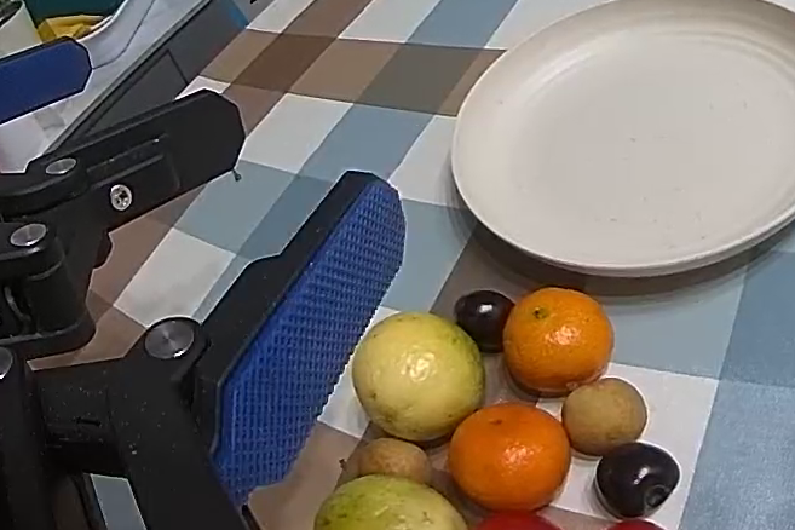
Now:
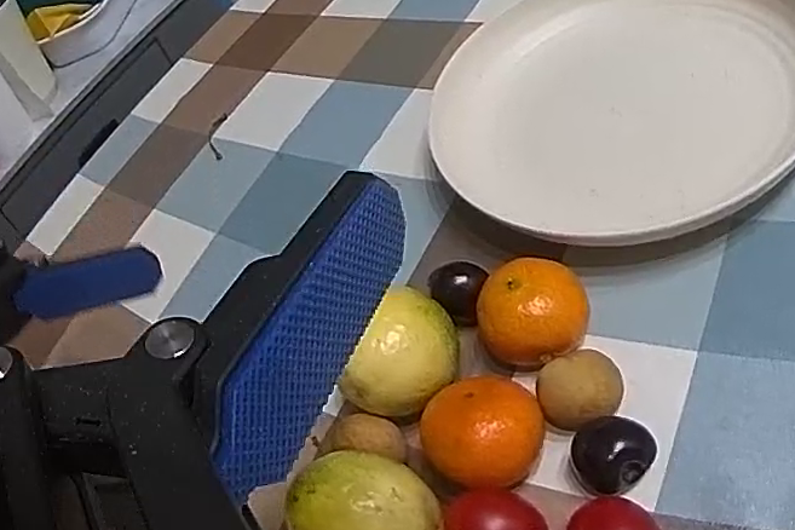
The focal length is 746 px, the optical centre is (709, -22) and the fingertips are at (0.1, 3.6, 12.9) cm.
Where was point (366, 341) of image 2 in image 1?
[395, 370]
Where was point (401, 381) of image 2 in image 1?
[429, 407]
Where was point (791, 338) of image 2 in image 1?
out of view
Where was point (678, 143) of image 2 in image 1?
[698, 174]
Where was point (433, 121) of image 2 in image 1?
[456, 148]
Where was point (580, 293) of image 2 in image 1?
[604, 322]
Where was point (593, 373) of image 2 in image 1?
[617, 400]
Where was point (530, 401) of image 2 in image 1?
[556, 427]
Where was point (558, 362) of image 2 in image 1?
[584, 390]
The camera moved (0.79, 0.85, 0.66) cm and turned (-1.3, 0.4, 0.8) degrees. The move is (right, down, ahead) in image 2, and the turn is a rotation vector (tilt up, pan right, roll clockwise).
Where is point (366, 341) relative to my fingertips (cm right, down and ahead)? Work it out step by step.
Match in image 1: (395, 370)
Lens distortion: too large to triangulate
Depth by eye ≈ 20.7 cm
Right of the camera ≈ -11.4 cm
Down from the camera ≈ 12.0 cm
From the fingertips = (right, down, depth) - fingertips = (-11.4, 12.0, 20.7) - (0.1, 3.6, 12.9) = (-11.5, 8.4, 7.8) cm
Between the fingers? no
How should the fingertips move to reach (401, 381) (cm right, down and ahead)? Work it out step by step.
Match in image 1: (429, 407)
Lens distortion: too large to triangulate
Depth by eye ≈ 20.5 cm
Right of the camera ≈ -10.2 cm
Down from the camera ≈ 13.3 cm
From the fingertips = (right, down, depth) - fingertips = (-10.2, 13.3, 20.5) - (0.1, 3.6, 12.9) = (-10.3, 9.7, 7.6) cm
Between the fingers? no
